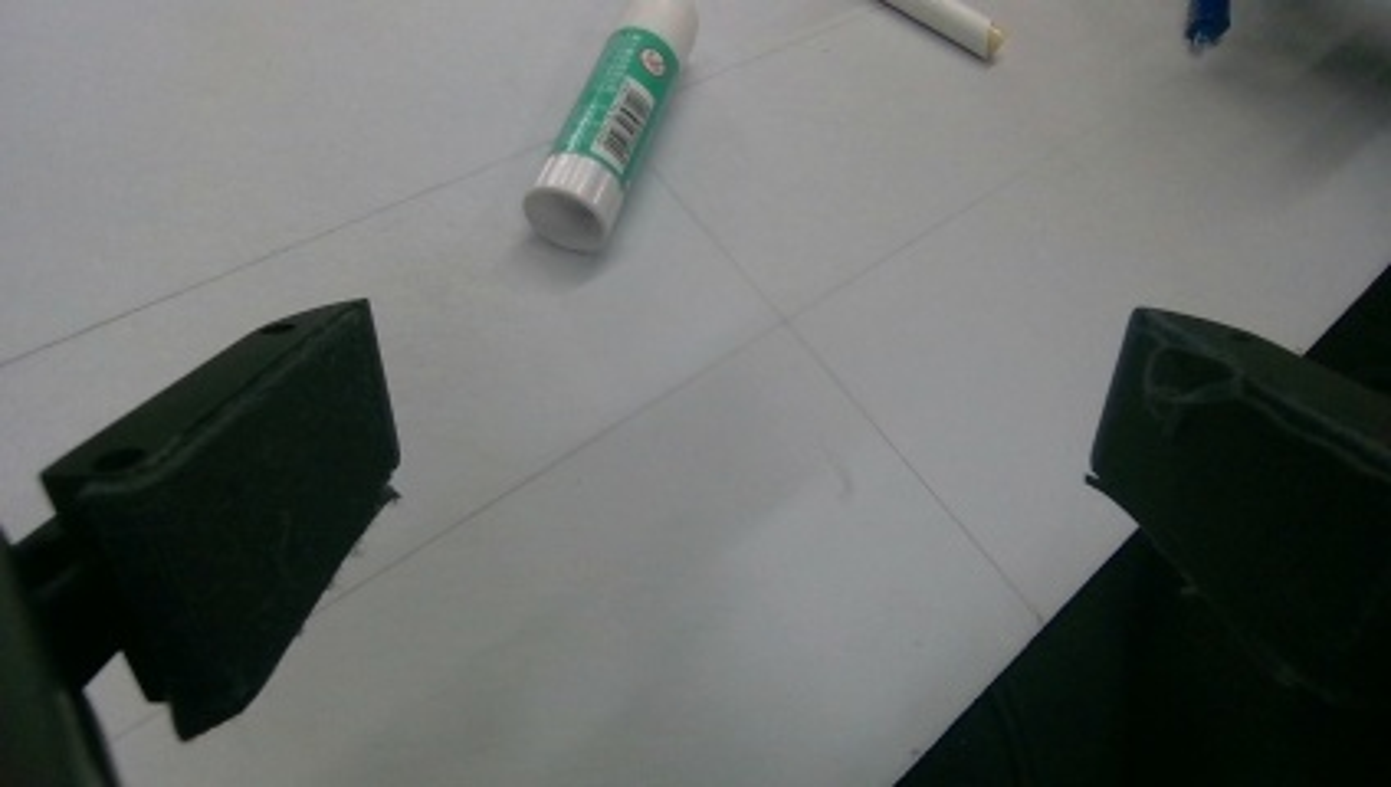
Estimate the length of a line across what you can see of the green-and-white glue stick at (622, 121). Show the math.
Physical size ≈ 2.3 cm
Endpoints: (577, 100), (651, 136)
Size in the image = √((651 − 577)² + (136 − 100)²) = 82 px
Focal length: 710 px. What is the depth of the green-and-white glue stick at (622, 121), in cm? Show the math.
Distance = focal length × physical size / size in the image = 710 × 2.3 / 82 = 19.9 cm
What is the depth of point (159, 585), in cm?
5.6
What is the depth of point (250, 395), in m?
0.07
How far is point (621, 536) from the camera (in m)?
0.18
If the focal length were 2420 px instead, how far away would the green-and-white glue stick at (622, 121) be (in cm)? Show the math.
Distance = focal length × physical size / size in the image = 2420 × 2.3 / 82 = 67.9 cm
